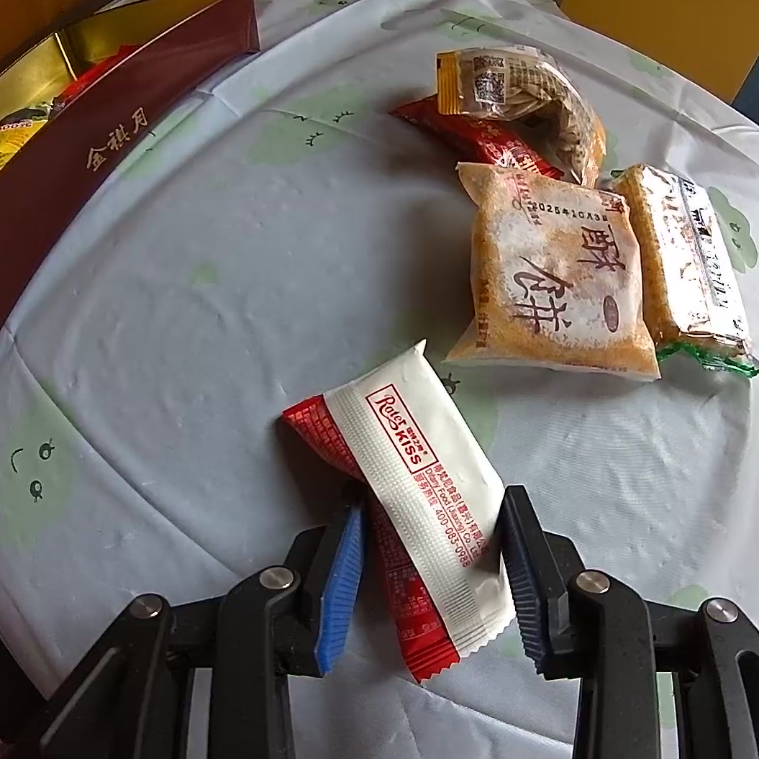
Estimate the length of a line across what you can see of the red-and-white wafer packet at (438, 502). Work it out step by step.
True size ≈ 3.5 cm
Edges: (373, 535), (497, 473)
Apparent size = √((497 - 373)² + (535 - 473)²) = 139 px
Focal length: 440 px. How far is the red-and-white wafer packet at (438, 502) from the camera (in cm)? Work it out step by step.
Depth = focal length · true size / apparent size = 440 · 3.5 / 139 = 11.1 cm
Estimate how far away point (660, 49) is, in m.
0.554
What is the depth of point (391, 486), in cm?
10.4
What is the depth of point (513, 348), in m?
0.126
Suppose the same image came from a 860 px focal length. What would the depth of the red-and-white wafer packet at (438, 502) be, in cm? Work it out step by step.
Depth = focal length · true size / apparent size = 860 · 3.5 / 139 = 21.7 cm
